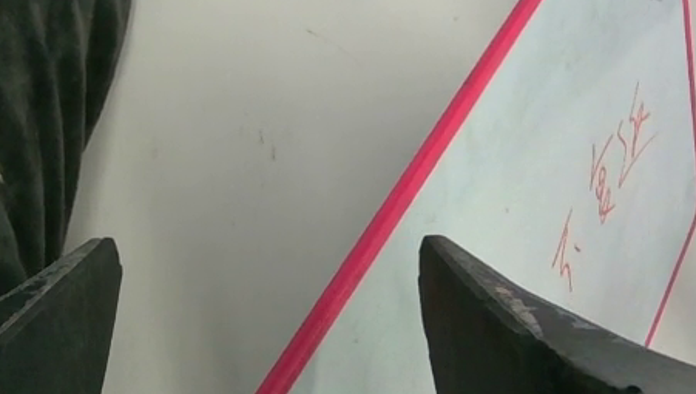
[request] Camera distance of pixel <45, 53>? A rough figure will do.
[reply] approx. 34 cm
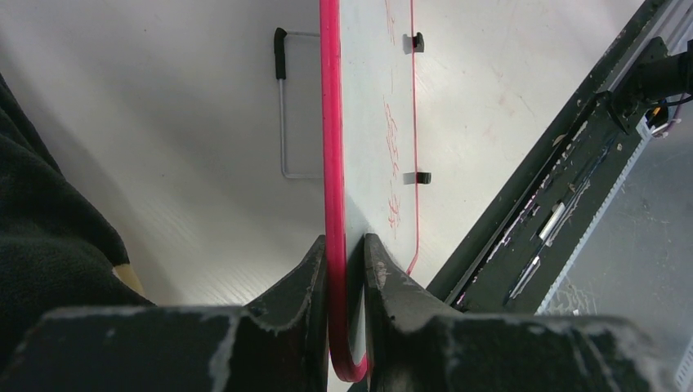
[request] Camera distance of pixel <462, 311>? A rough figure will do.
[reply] approx. 44 cm
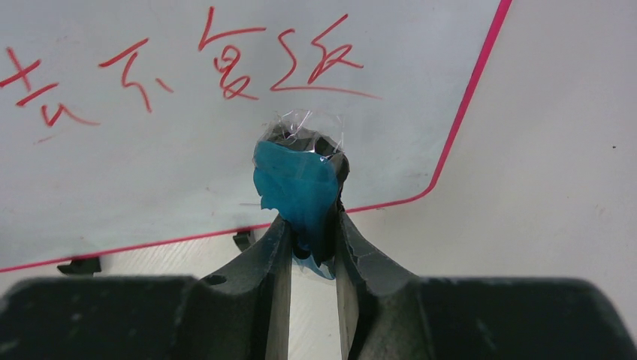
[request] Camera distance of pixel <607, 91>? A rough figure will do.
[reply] approx. 34 cm
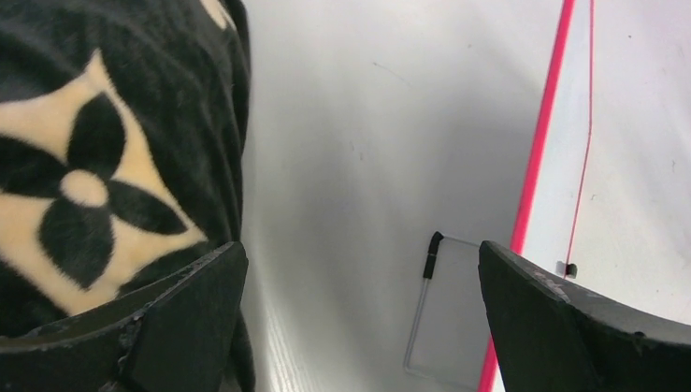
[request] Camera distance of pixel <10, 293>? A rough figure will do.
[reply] approx. 18 cm
